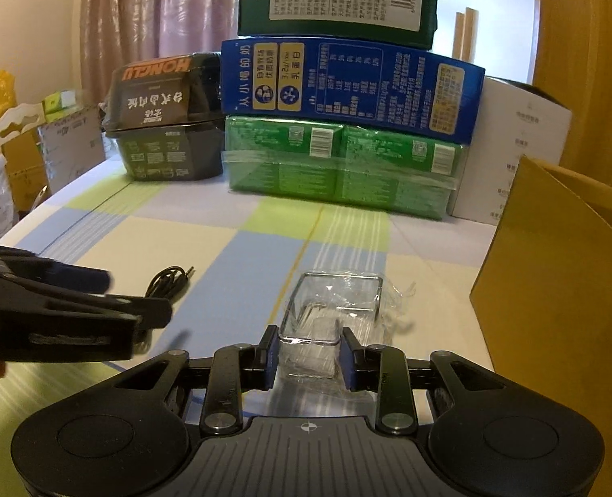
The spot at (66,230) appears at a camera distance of 28.5 centimeters.
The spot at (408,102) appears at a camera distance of 26.7 centimeters.
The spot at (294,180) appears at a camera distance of 33.5 centimeters.
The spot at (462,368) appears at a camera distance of 7.6 centimeters.
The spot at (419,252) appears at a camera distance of 28.0 centimeters.
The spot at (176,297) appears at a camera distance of 21.7 centimeters.
